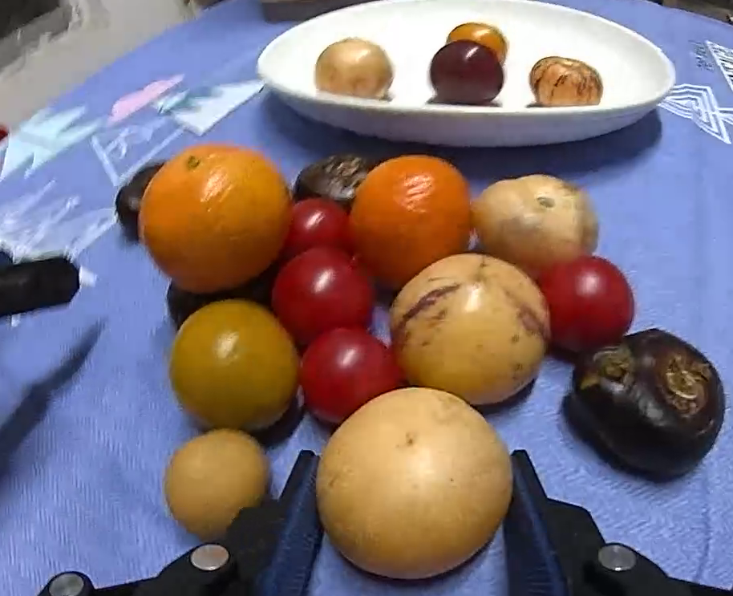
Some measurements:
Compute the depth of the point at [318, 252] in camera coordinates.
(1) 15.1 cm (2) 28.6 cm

(1)

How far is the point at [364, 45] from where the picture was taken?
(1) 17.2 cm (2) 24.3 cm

(2)

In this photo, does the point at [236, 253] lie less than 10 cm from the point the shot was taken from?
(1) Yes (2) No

(2)

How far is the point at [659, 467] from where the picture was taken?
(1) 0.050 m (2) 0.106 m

(2)

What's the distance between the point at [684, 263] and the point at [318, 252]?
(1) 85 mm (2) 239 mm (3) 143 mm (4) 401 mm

(3)

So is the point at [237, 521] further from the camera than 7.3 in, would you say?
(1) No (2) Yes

(1)

